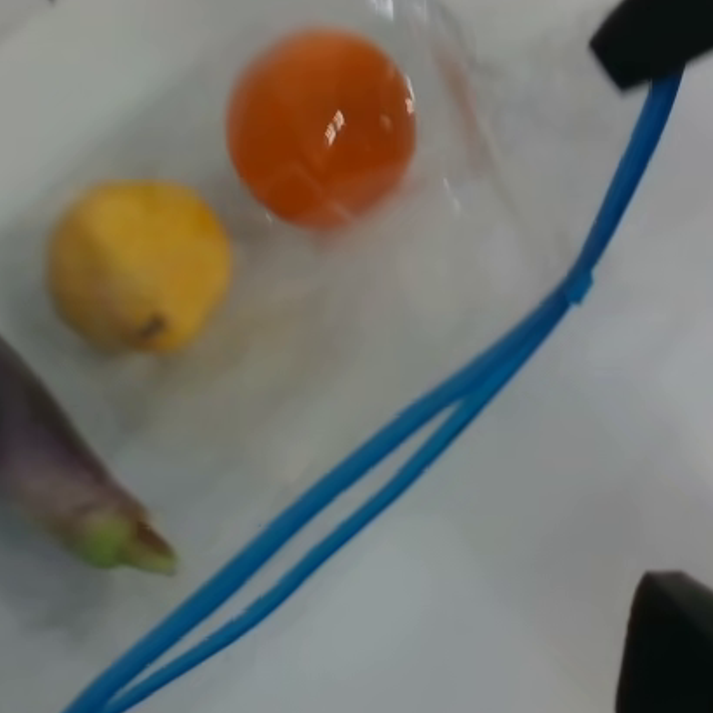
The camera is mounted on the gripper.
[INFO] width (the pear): 7.0 cm
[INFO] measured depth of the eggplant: 38.7 cm
